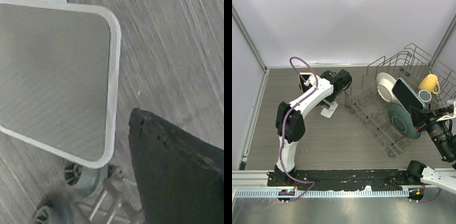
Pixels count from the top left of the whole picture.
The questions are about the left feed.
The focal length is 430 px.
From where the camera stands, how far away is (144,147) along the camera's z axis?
138 millimetres

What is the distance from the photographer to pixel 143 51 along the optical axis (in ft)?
1.004

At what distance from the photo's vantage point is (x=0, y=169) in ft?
0.947

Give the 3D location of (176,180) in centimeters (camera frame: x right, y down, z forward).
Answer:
(1.5, 1.6, 11.3)

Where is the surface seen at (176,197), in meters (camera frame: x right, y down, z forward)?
(0.015, 0.020, 0.114)

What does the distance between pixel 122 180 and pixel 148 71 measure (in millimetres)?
78

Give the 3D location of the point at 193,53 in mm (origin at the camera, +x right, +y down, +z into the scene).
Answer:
(57, -42, 324)

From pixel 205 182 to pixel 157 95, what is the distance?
22.6 cm

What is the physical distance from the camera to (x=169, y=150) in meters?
0.117

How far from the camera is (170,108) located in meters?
0.331

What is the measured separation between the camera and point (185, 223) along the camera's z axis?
10.9cm

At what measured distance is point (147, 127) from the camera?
0.136 m

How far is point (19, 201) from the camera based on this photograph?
0.302 m

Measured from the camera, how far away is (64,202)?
1.011 feet
